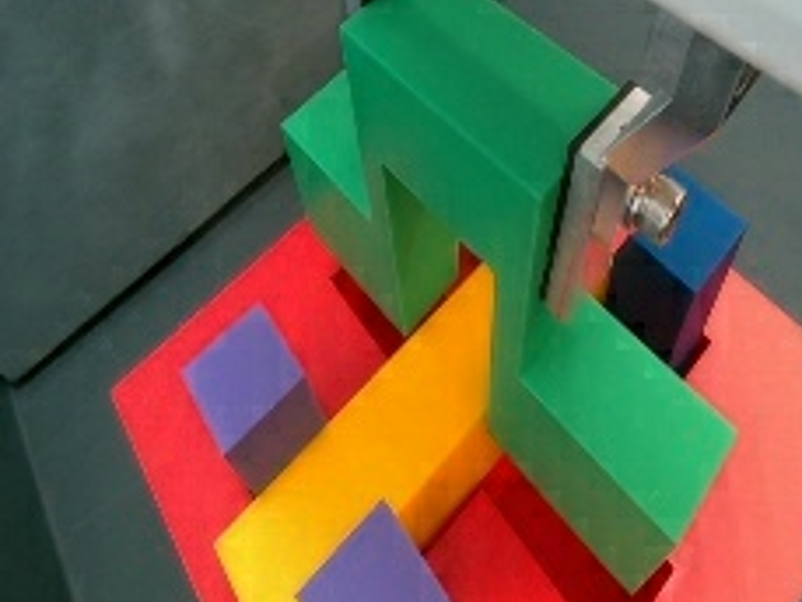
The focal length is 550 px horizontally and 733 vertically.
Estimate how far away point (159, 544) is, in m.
0.264
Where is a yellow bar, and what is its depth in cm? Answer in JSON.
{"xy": [415, 439], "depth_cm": 18.7}
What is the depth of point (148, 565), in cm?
26.1
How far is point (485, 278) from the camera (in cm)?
21.4
